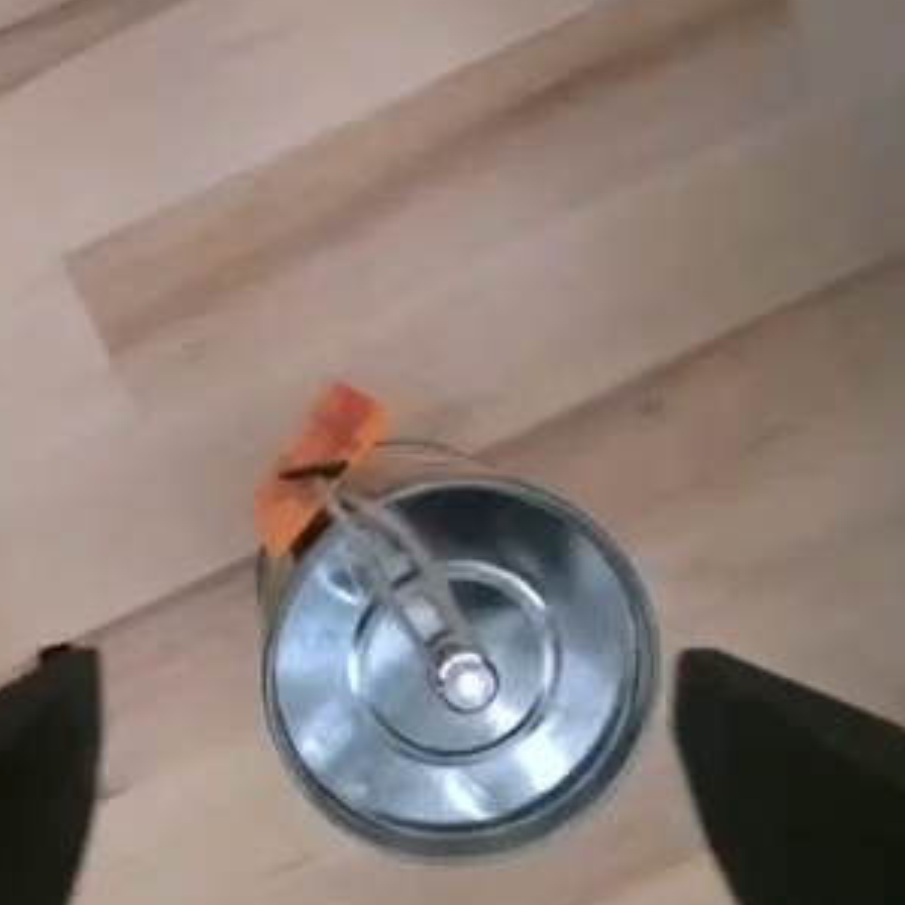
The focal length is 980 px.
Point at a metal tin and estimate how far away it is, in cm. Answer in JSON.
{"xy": [455, 743], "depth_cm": 18.6}
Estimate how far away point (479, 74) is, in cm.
25.3
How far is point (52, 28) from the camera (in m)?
0.247
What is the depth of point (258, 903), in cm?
28.7
